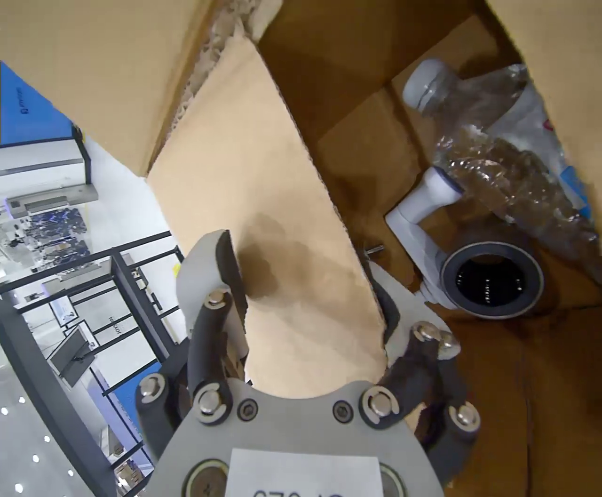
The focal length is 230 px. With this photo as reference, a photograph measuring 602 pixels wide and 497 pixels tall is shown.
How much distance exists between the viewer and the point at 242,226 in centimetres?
13.4

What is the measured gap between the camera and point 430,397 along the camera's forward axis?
70 millimetres

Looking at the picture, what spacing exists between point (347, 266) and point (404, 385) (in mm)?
50

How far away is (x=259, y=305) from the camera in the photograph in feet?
0.477

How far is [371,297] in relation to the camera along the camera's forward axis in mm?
98

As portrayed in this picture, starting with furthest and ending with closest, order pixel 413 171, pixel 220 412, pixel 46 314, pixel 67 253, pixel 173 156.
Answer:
pixel 67 253, pixel 46 314, pixel 413 171, pixel 173 156, pixel 220 412

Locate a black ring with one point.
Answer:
[491, 280]

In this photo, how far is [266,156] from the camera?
0.111m

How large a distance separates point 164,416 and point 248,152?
0.376ft

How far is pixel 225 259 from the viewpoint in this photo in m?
0.112

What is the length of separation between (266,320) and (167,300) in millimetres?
3074

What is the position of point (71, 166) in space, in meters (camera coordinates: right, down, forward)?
(-2.944, -1.159, 2.792)

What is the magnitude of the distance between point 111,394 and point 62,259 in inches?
98.77

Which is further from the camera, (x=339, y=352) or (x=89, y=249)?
(x=89, y=249)

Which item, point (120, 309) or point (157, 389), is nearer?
point (157, 389)

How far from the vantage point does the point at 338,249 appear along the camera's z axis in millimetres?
102

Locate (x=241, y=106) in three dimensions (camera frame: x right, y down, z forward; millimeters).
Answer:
(-26, -74, 110)

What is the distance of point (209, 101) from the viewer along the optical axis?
12.0 centimetres
